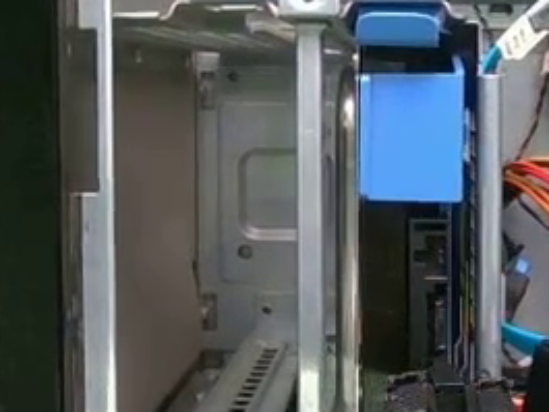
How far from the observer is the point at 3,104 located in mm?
163

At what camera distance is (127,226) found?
0.250 m

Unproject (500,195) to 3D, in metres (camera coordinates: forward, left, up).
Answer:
(0.175, -0.049, 0.002)

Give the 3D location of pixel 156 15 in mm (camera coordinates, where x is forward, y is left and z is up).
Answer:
(174, 25, 40)

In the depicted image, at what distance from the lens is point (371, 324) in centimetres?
17.8

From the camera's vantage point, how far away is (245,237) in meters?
0.338

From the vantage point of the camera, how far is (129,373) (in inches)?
9.51

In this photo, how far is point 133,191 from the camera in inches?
10.01

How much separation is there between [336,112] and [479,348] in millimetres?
60

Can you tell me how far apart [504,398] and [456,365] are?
0.107 ft

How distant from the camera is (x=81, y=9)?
0.164 m

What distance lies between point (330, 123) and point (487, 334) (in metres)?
0.057

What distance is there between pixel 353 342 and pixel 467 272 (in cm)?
2.9

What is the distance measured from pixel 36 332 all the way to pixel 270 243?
0.175 m

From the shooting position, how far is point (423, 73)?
170mm

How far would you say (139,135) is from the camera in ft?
0.857

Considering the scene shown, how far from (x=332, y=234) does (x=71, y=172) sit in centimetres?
5.5

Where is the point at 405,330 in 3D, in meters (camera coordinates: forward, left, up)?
(0.177, -0.028, -0.026)
